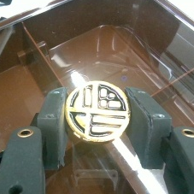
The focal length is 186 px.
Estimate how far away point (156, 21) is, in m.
0.19
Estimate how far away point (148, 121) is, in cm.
7.5
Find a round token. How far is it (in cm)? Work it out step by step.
Position in the image: (97, 113)
Edge pixels: (97, 80), (97, 141)
Size in the image = 141 - 80 = 61 px
Actual size: about 3.1 cm
Depth = focal length * actual size / size in the image = 186 * 3.1 / 61 = 9.5 cm
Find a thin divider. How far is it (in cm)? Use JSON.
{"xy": [41, 58], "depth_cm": 17.3}
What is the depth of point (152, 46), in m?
0.21
